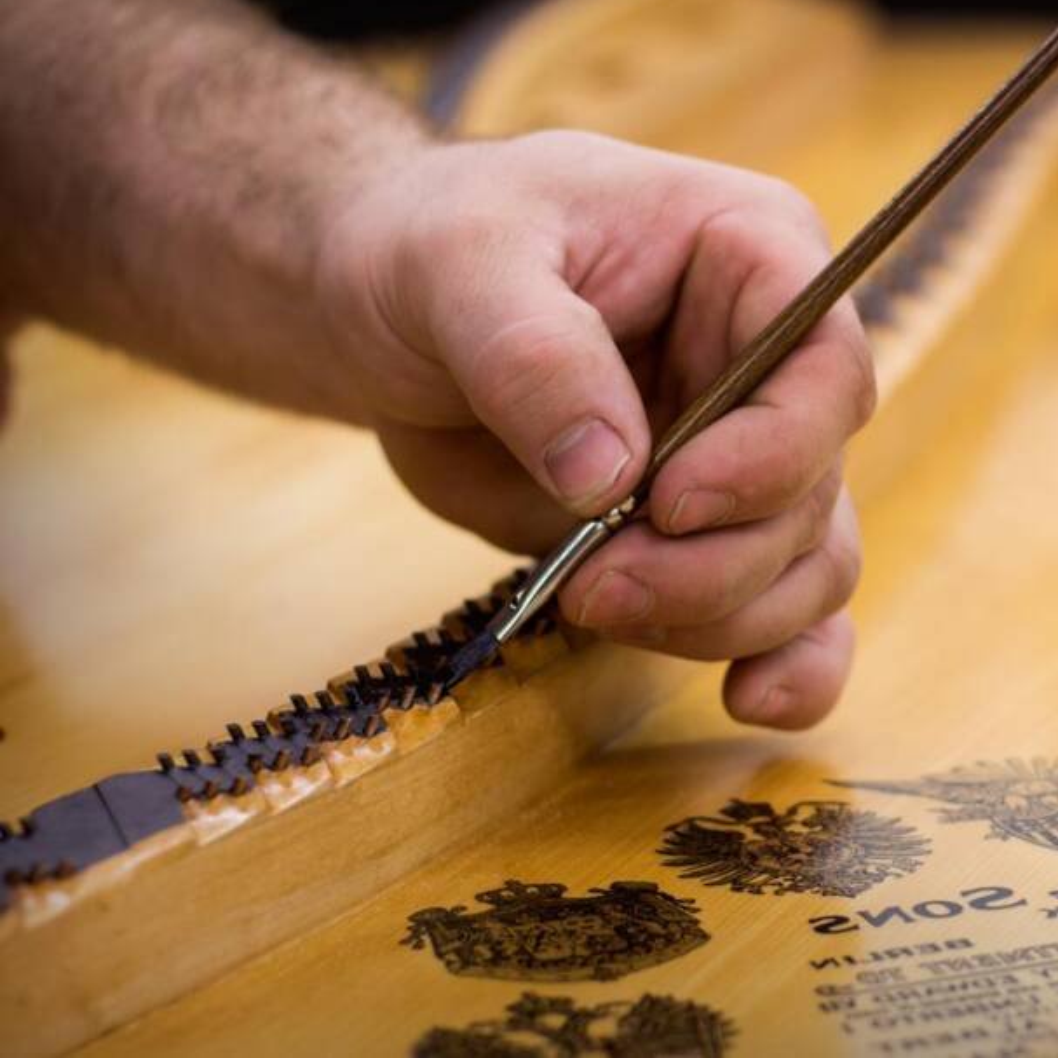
- Which is nearer to the camera, would you say: point (81, 586) or point (455, 684)?
- Point (455, 684).
- Can you tell how far the metal ferrule is from the camera?
- 61.3 cm.
- If you measured straight from the metal ferrule at pixel (560, 569) to the thin wooden tool at pixel (835, 278) with a ruler, what would you get?
- 7.7 cm.
